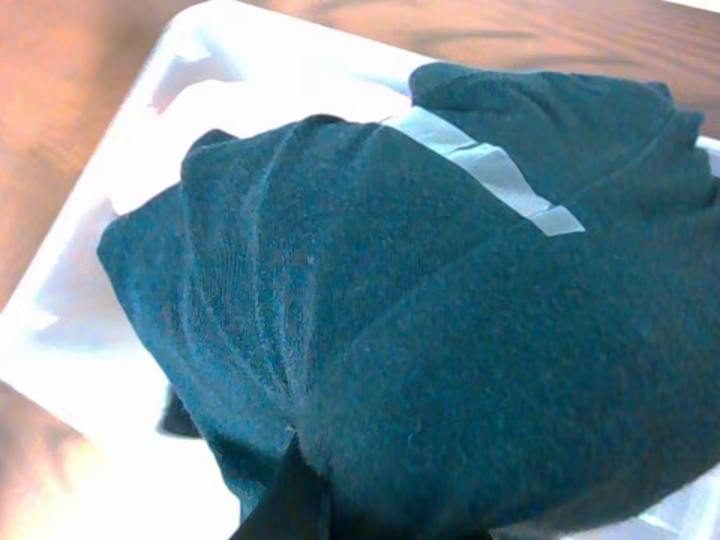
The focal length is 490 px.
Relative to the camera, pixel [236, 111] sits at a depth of 0.307 m.
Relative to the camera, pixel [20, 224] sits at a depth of 0.495 m.
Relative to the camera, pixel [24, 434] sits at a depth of 0.435 m.
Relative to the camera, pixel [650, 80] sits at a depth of 0.387 m.
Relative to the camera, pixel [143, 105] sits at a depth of 0.324 m.
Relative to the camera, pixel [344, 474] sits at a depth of 0.068 m.
